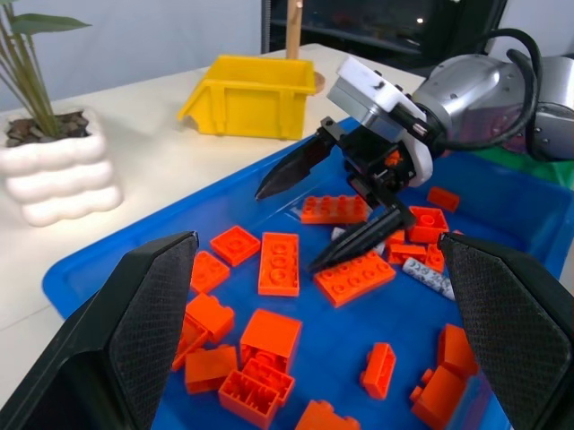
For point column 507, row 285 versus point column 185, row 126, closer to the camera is point column 507, row 285.
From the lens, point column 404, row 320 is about 25.5 cm away.
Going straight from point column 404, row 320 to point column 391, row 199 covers 8.9 cm.
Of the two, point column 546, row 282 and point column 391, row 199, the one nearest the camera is point column 546, row 282.
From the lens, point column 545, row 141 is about 25.3 cm away.
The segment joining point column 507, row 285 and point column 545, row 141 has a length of 24.2 cm.
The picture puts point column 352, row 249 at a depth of 25.7 cm.
